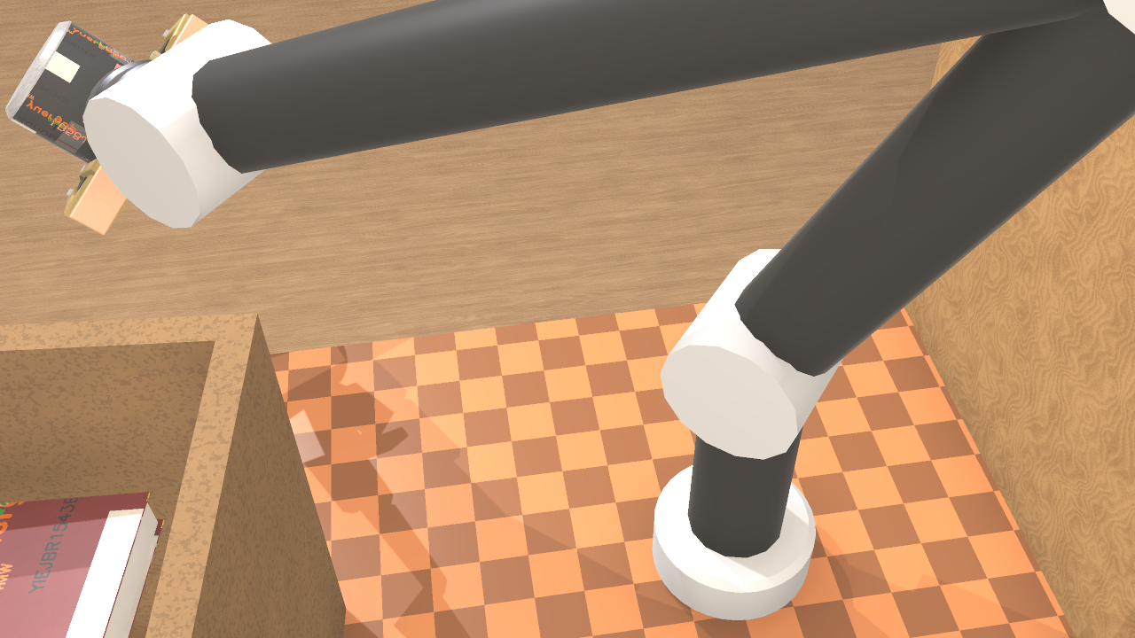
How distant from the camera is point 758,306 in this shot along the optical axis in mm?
450

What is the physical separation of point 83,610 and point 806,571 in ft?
1.149

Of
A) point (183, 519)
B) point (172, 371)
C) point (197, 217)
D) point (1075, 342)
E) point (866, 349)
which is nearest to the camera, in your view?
point (183, 519)

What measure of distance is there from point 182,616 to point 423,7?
0.223 m

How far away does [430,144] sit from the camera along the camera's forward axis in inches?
82.39

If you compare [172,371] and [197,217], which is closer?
[172,371]

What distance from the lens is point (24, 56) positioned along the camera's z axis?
2.333 metres

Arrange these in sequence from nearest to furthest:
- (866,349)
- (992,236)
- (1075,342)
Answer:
(1075,342)
(992,236)
(866,349)

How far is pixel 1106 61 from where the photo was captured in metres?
0.307

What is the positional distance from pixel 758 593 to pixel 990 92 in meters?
0.304

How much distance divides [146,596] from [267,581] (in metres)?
0.152

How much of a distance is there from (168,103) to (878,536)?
1.392ft

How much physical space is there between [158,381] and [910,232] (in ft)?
0.942

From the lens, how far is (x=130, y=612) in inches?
16.78

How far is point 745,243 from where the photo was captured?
6.178 ft

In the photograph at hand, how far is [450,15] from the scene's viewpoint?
389mm

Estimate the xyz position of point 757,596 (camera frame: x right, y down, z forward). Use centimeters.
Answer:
(9.6, 14.0, 55.9)

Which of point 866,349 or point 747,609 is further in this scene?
point 866,349

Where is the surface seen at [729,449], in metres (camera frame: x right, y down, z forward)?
(0.071, 0.058, 0.490)

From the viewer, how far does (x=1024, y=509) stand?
0.607 metres

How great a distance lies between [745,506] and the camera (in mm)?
533

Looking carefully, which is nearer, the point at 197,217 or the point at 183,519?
the point at 183,519

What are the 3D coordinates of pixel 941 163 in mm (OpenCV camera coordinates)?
(120, -50, 357)
